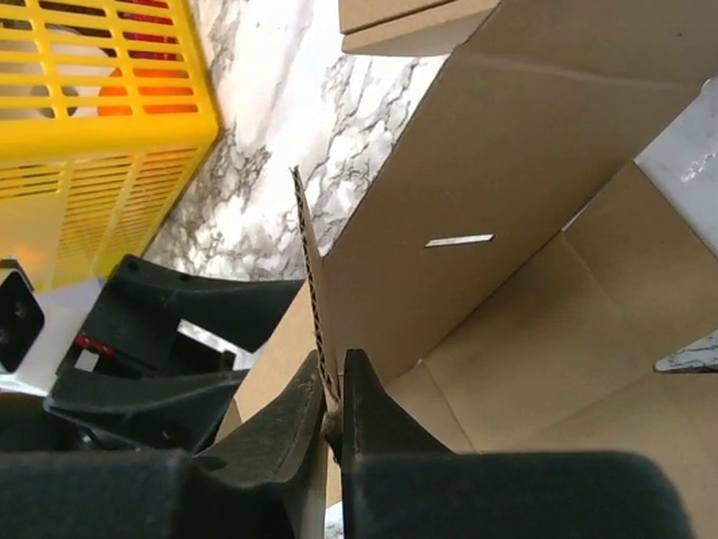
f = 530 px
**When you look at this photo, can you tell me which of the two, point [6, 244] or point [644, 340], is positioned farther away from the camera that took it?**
point [6, 244]

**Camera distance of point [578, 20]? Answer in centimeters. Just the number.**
10.9

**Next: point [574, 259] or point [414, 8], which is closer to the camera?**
point [414, 8]

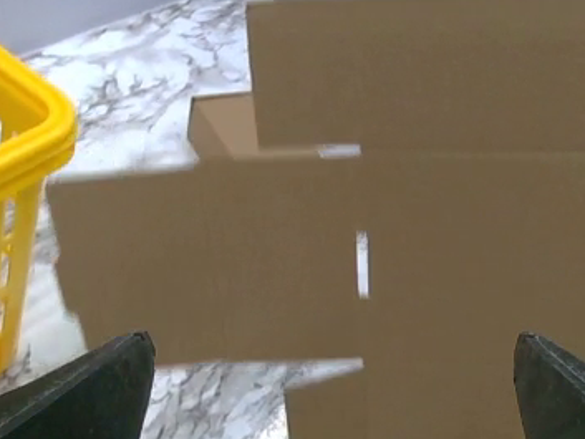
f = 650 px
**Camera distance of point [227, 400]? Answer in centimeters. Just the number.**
51.1

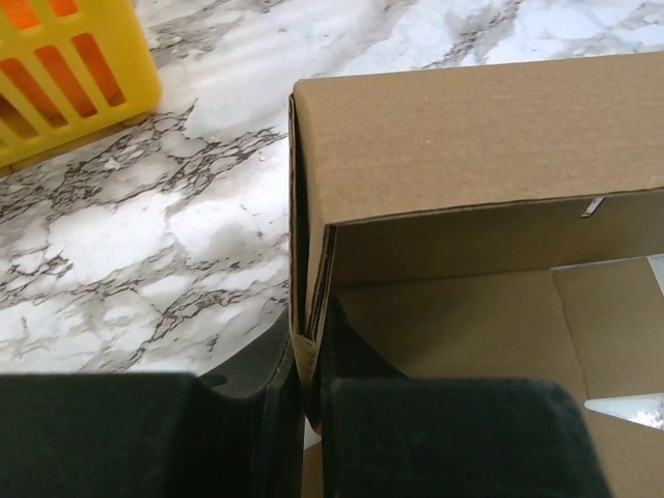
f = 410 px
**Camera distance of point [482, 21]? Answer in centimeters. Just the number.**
25.1

